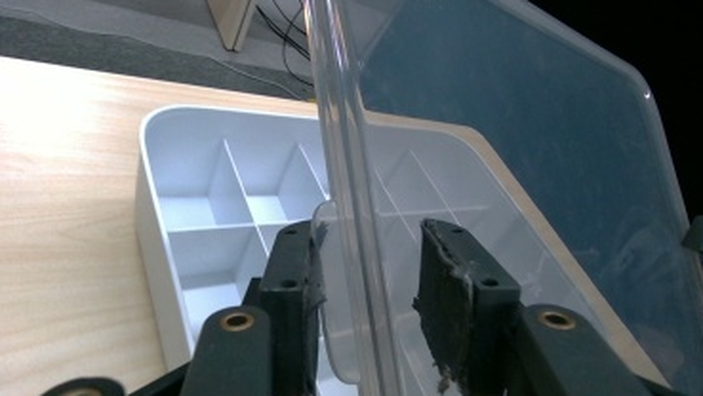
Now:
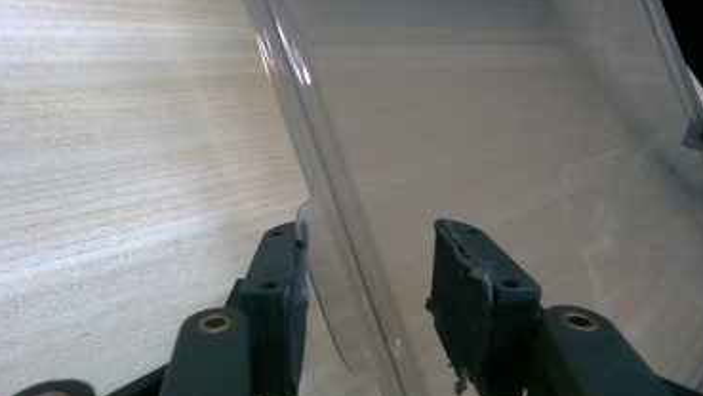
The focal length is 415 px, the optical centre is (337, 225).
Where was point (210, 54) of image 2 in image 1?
out of view
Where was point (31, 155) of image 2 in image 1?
out of view
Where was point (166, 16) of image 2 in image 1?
out of view
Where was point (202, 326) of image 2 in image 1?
on the gripper
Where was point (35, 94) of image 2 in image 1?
out of view
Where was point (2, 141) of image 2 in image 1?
out of view
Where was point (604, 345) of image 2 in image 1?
on the gripper
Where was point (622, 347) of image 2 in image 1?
on the gripper
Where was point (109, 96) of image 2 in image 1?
out of view
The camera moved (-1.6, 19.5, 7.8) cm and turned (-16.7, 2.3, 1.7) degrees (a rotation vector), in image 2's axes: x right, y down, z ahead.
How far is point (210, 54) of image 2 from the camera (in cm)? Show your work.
Same point in image 1: out of view, so can't triangulate
Depth ≈ 14.1 cm
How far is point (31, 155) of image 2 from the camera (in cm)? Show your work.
Same point in image 1: out of view, so can't triangulate
Depth ≈ 10.2 cm
